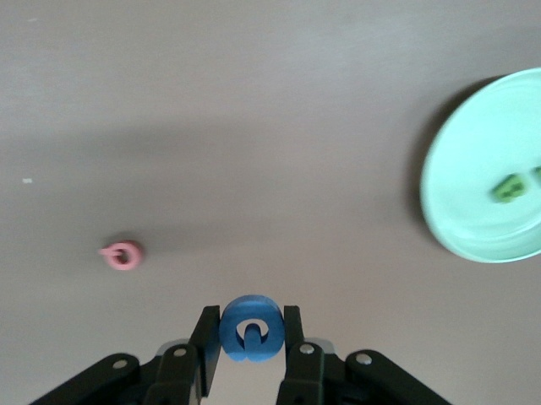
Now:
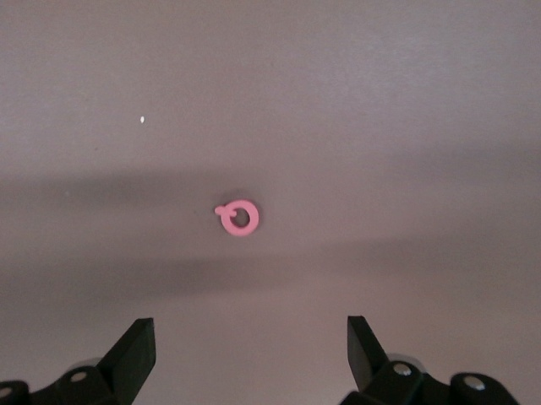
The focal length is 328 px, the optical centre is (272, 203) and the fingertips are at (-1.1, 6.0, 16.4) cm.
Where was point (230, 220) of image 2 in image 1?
[113, 259]
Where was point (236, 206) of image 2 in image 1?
[116, 248]
